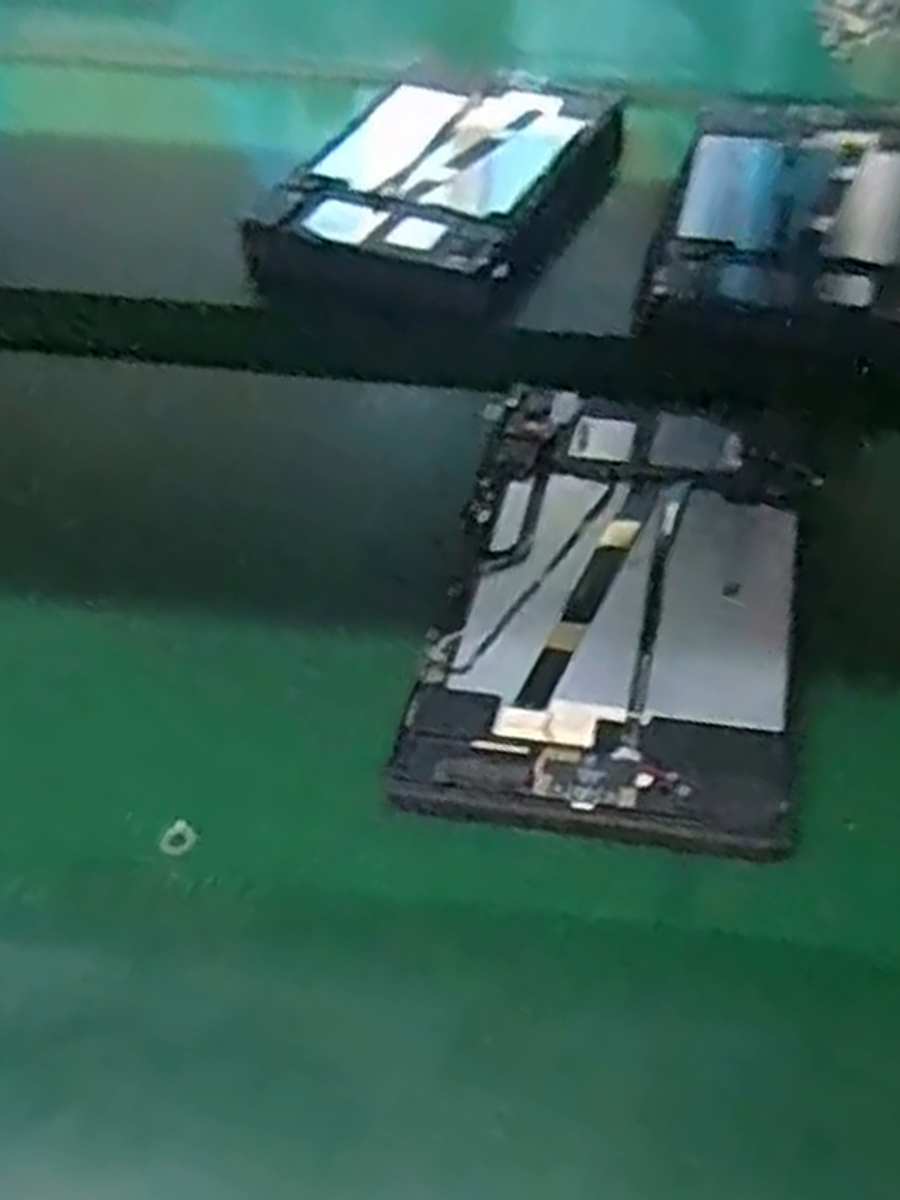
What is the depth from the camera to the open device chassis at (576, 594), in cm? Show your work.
Edge pixels: (645, 407), (584, 835)
True size across the view ≈ 18.4 cm
Size in the image = √((645 - 584)² + (835 - 407)²) = 432 px
Focal length ≈ 1260 px
Depth = focal length · true size / size in the image = 1260 · 18.4 / 432 = 53.7 cm
